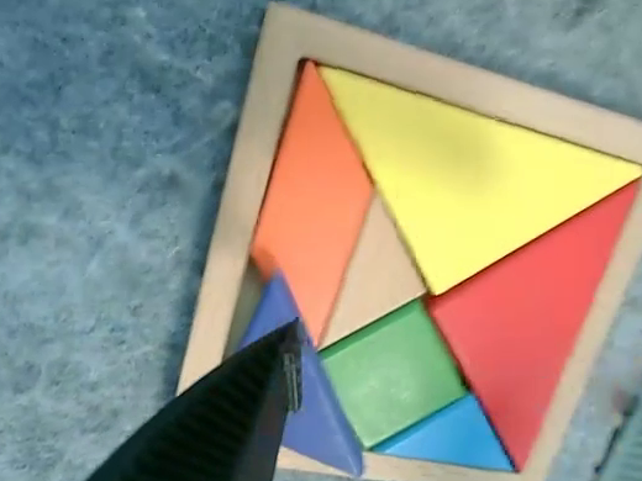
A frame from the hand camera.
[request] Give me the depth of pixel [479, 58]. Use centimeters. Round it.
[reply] Approximately 15 cm.
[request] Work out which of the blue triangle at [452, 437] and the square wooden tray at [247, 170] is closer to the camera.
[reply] The square wooden tray.
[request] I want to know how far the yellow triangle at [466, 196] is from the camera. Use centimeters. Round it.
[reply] Approximately 15 cm.
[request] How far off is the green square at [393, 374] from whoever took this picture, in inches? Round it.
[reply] Approximately 6 in.
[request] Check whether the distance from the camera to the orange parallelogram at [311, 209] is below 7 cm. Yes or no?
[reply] No.
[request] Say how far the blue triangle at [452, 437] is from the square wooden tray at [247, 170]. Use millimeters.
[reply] Approximately 101 mm.
